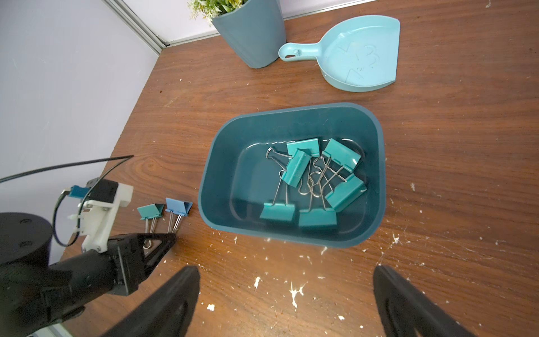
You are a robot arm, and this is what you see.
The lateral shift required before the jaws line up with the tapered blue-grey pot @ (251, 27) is 44 millimeters left.
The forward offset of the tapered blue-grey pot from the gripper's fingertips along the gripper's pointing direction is 338 millimeters.
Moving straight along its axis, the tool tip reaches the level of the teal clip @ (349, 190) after 158 millimeters.
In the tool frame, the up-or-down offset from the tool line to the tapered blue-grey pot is 148 millimeters up.
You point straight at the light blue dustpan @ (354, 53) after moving 141 millimeters right and 110 millimeters up.
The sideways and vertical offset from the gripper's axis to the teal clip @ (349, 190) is 100 millimeters right and 52 millimeters down.
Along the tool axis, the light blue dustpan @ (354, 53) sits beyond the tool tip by 332 millimeters.
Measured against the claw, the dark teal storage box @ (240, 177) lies left.
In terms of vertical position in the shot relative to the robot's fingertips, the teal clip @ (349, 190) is further up.
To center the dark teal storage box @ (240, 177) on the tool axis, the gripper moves 65 millimeters left and 78 millimeters down.
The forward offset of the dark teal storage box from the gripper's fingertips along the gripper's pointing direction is 239 millimeters.
